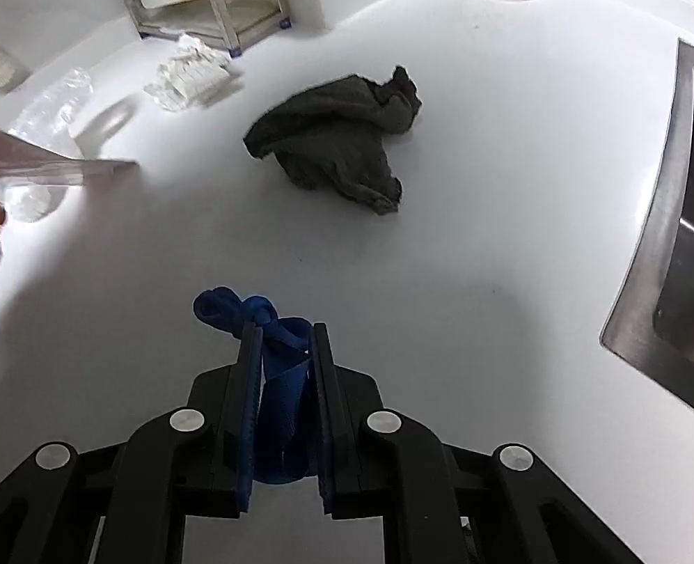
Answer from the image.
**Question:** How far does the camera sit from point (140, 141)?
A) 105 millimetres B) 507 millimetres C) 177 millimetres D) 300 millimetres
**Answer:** D

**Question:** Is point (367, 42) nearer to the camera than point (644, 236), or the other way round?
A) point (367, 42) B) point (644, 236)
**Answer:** B

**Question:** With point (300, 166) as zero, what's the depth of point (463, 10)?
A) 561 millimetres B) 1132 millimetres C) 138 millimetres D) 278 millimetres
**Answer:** C

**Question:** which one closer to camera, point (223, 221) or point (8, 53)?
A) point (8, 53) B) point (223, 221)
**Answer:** B

